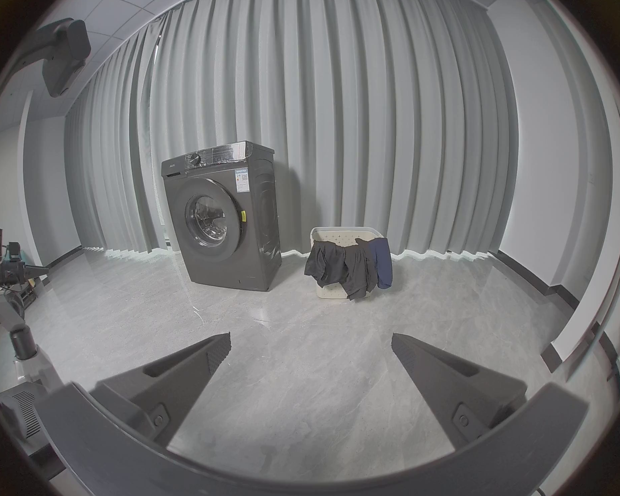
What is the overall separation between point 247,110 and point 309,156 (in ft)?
1.943

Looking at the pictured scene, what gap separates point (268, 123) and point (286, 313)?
1269mm

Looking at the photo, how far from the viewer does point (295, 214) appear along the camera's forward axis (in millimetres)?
1378

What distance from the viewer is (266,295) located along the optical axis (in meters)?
1.031

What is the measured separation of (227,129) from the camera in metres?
1.112

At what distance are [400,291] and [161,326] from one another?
1.444 meters

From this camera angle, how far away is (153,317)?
78.0 centimetres

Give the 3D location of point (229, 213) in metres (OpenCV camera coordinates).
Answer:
(-0.395, -0.173, 0.804)

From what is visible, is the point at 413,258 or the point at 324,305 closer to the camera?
the point at 324,305

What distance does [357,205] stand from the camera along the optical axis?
1266 mm

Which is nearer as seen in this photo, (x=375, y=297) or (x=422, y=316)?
(x=422, y=316)

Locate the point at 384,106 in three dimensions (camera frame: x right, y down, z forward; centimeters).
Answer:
(52.9, -100.1, 97.0)

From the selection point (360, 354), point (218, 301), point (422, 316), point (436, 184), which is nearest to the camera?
point (360, 354)

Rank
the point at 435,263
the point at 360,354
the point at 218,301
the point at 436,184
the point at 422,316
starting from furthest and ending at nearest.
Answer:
1. the point at 435,263
2. the point at 436,184
3. the point at 218,301
4. the point at 422,316
5. the point at 360,354

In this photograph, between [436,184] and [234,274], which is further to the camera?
[436,184]

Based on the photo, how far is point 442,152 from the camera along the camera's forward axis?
3.384ft

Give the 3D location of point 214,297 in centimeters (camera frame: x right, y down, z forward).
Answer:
(-60.8, 31.3, 100.0)

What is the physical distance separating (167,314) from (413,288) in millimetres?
1557

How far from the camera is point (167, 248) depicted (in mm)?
1567

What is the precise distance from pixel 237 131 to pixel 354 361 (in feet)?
5.420

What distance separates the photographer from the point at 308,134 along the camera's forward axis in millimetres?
1130

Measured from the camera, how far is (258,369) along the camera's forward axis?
0.591m

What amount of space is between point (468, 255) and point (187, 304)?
237.7 centimetres
